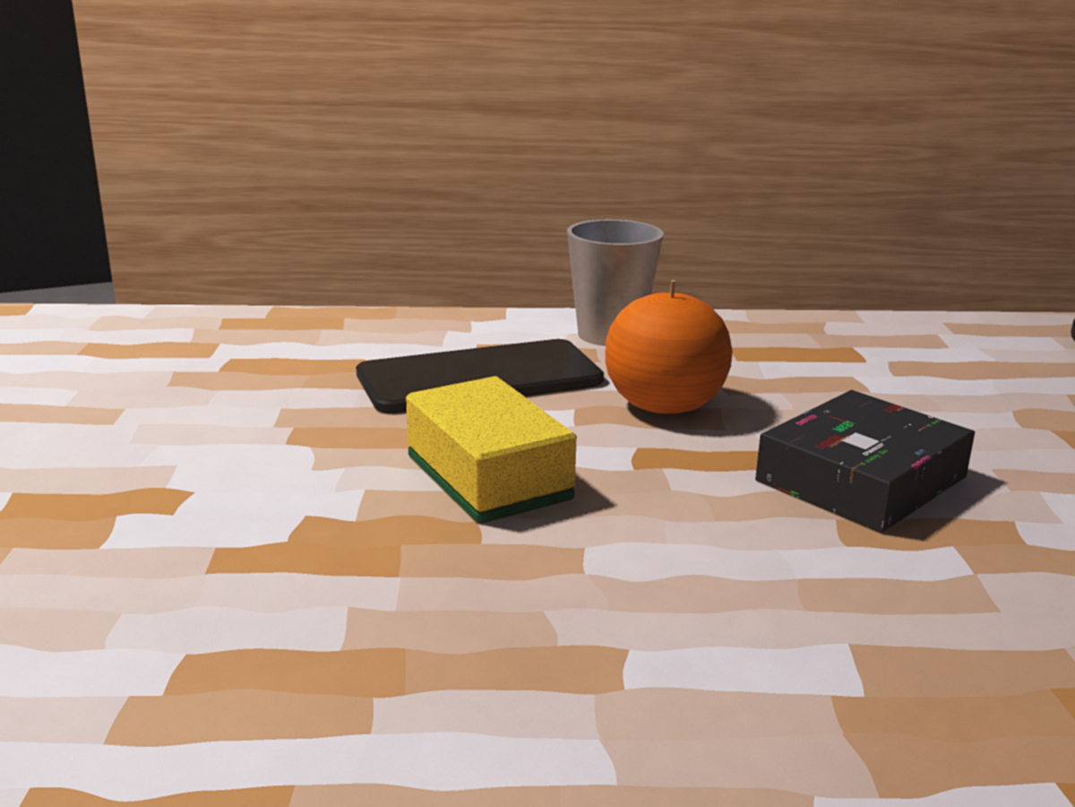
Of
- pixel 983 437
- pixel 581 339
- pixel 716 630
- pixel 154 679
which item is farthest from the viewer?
pixel 581 339

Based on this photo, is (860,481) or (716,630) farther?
(860,481)

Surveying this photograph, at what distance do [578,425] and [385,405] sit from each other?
0.115 m

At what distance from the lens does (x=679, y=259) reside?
1.146m

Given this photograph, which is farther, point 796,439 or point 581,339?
point 581,339

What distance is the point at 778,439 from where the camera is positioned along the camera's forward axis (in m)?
0.571

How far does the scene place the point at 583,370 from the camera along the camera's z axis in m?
0.706

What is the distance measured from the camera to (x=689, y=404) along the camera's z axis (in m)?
0.644

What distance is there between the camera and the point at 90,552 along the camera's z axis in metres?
0.513

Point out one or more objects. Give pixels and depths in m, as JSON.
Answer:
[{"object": "box", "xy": [864, 458], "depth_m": 0.552}, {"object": "phone", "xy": [458, 366], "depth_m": 0.709}]

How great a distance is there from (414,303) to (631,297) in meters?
0.451

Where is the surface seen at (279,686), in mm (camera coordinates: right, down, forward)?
(-99, 109, 427)

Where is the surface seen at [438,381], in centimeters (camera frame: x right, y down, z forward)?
(-6.1, -1.4, 68.6)

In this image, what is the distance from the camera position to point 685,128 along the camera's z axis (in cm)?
109.2

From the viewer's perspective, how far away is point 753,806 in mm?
373

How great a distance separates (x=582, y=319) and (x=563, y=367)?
0.071 metres

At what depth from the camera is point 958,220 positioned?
113.6 centimetres

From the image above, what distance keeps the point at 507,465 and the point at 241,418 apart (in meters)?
0.197
